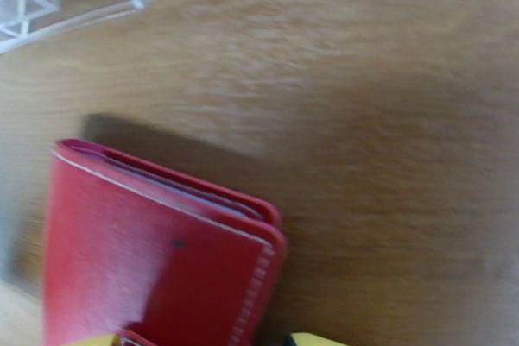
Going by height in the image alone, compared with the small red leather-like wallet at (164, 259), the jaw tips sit lower.
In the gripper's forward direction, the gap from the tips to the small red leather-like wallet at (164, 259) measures 11 mm.
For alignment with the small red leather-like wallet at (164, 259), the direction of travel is left.
